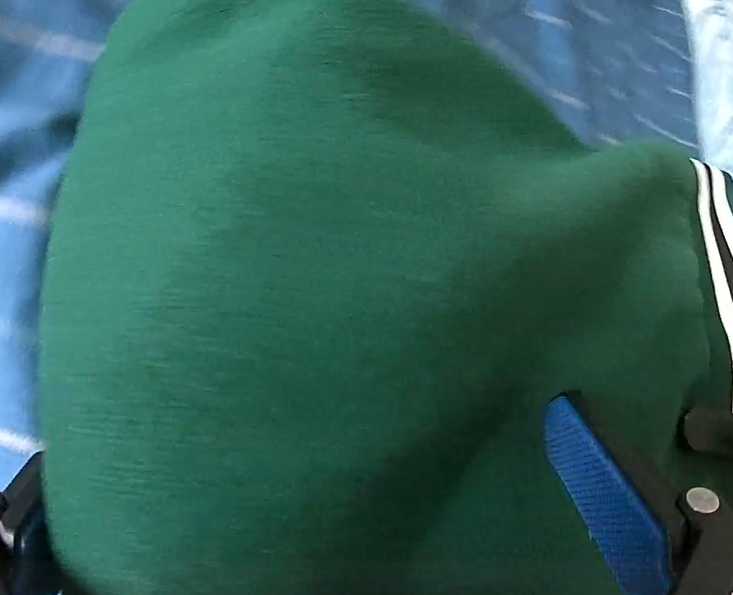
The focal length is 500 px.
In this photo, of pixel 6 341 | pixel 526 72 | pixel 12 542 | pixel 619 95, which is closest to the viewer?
pixel 12 542

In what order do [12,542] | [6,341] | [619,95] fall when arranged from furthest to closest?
[619,95] → [6,341] → [12,542]

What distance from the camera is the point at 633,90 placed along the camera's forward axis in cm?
39.3

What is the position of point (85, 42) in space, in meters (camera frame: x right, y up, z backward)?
(-0.097, 0.086, -0.136)

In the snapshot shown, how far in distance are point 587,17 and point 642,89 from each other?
0.327 feet

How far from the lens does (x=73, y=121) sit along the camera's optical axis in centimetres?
13.4

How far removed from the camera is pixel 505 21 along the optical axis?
0.942 feet

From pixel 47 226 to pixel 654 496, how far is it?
0.542ft

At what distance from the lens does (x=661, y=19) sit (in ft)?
1.470

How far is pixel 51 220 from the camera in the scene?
0.128 meters

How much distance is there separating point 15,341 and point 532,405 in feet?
0.466

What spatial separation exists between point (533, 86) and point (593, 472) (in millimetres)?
275

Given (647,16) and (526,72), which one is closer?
(526,72)

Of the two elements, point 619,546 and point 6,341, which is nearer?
point 619,546

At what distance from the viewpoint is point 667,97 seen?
431mm

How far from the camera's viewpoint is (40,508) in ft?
0.231

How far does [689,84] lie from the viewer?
459mm

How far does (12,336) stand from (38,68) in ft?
0.290

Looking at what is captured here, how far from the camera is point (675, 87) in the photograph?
44.3 centimetres

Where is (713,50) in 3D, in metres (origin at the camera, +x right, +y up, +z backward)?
(0.444, 0.291, -0.456)

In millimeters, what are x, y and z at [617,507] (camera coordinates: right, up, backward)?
(46, -39, -77)
